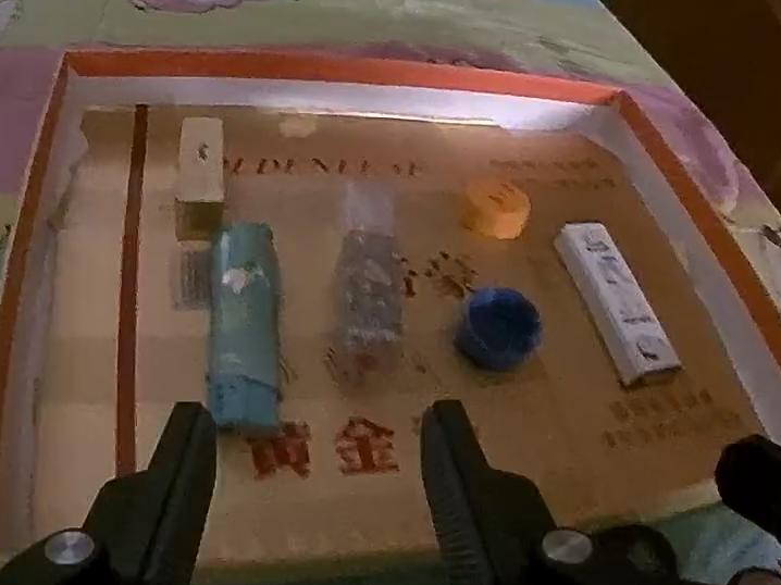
Which side edge, right or left, would the teal box at (x=245, y=321) leave the frame through if it took the shortest horizontal path out?
left
If the gold box at (x=200, y=174) were knocked straight sideways toward the farther of the photo's left and right edges, which edge would it head for, left or right?
right
